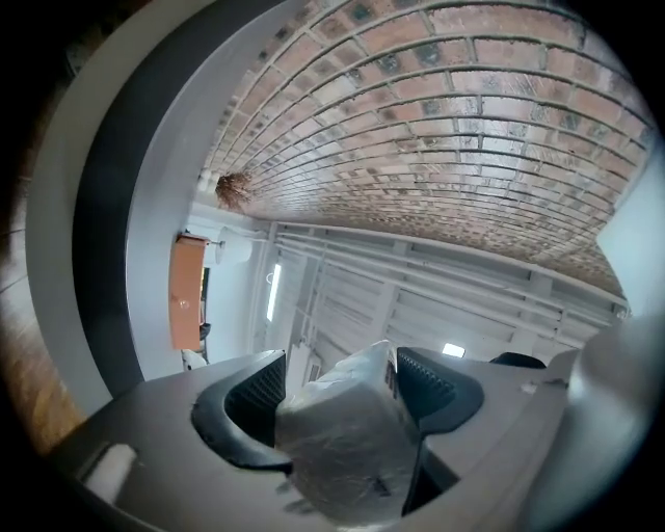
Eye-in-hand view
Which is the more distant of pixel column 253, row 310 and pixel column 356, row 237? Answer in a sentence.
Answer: Pixel column 253, row 310 is deeper.
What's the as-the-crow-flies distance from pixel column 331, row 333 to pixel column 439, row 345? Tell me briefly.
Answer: About 1.70 m, straight-line.
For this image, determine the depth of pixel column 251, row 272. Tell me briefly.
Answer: Maybe 3.97 m.
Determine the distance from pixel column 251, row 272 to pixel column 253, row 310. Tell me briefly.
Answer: Around 1.01 m, point to point.
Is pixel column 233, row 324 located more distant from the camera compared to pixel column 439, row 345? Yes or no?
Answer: yes
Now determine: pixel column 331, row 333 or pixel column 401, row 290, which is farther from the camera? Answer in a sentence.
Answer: Pixel column 331, row 333 is deeper.
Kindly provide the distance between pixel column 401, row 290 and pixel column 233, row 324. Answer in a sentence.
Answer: It's about 4.33 m.
